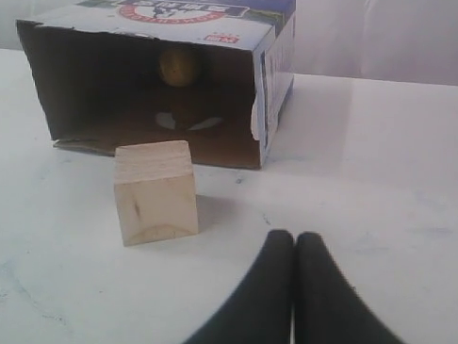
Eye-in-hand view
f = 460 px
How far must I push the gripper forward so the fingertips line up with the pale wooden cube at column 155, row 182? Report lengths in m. 0.231 m.
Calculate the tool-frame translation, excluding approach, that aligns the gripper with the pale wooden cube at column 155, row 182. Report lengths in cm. 10.6 cm to the left; 8.3 cm down.
